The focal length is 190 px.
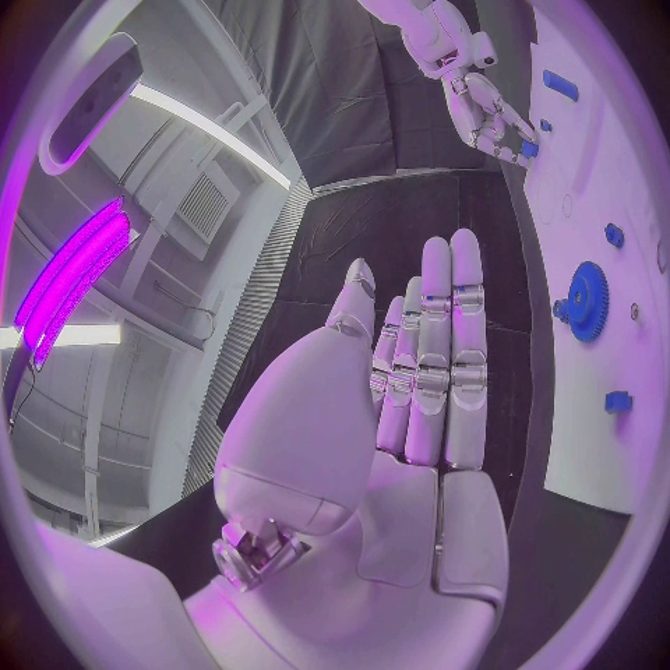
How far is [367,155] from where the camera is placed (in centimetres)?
100.3

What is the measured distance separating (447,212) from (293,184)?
1572mm

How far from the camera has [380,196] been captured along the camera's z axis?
41.39 inches

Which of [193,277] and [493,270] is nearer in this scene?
[493,270]

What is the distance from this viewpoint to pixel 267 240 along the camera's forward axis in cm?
156.8

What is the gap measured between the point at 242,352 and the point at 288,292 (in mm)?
469

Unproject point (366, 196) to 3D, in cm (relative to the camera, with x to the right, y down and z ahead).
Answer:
(18.5, -73.1, 111.1)

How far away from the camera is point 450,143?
780 millimetres

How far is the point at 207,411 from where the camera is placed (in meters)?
1.21

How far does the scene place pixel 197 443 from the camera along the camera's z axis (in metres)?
1.15

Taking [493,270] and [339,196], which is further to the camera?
[339,196]

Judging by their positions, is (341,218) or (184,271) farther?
(184,271)

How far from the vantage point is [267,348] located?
3.549 ft

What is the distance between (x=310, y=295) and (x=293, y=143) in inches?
36.15

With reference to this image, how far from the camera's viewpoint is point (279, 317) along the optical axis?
3.686ft

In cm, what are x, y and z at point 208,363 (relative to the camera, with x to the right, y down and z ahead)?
(-110.6, 19.3, 140.1)

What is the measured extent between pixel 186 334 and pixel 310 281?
1.52 m
